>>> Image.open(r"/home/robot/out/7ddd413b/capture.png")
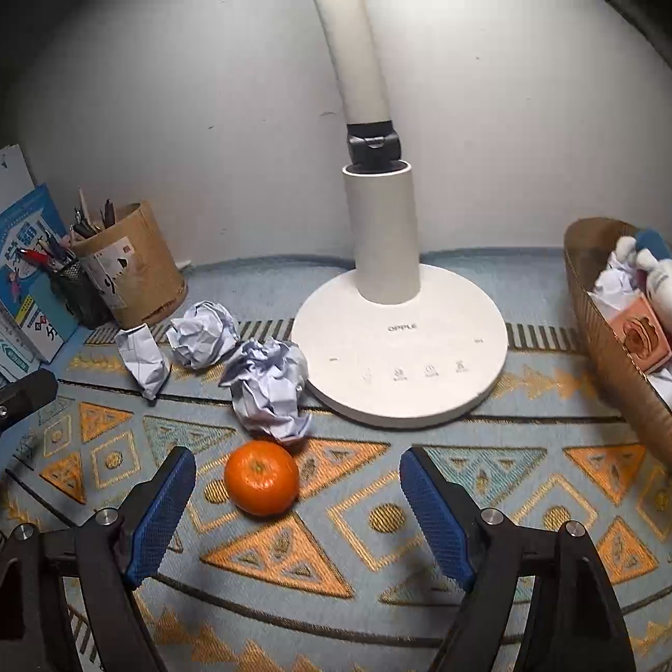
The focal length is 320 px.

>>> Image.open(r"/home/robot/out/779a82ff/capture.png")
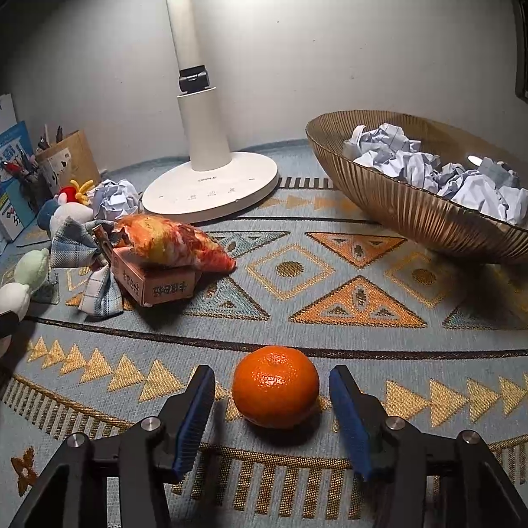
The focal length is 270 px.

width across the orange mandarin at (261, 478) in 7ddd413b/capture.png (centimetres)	3.9
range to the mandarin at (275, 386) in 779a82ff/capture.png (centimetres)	10.0
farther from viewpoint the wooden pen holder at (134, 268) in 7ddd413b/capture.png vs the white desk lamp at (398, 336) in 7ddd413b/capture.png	wooden pen holder
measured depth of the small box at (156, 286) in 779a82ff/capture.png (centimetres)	15.4
